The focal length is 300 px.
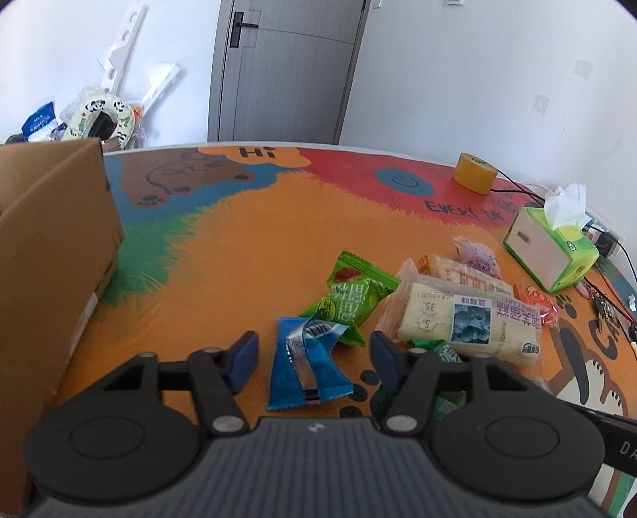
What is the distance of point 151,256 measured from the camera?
0.207 meters

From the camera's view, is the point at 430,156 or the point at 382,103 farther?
the point at 382,103

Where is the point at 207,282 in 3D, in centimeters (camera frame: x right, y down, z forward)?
(-7.6, 1.1, 20.0)

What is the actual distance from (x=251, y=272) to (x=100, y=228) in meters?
0.112

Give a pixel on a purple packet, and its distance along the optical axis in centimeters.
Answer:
(477, 259), 24.0 centimeters

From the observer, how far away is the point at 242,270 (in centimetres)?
21.5

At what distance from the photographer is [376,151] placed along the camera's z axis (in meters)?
0.506

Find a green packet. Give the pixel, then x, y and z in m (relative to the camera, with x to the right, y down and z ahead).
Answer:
(350,302), at (0.020, 0.021, 0.174)

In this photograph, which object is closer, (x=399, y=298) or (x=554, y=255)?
(x=399, y=298)

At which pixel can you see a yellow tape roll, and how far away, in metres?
(475,173), 0.450 metres

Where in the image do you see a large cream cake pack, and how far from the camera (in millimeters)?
(469,322), 167 millimeters

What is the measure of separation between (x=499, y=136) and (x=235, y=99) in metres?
1.433

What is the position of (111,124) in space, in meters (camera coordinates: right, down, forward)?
(-1.046, -0.730, 1.125)

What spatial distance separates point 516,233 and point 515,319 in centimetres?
18.7

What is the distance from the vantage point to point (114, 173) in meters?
0.303

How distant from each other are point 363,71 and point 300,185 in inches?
62.87

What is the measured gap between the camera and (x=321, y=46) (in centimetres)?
143.5

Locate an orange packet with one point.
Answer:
(536,305)

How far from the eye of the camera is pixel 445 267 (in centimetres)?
21.9

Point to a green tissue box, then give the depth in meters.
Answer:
(551,247), 0.253 meters

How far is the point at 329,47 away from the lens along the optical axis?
1450 mm

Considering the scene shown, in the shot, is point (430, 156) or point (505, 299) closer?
point (505, 299)

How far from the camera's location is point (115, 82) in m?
1.102
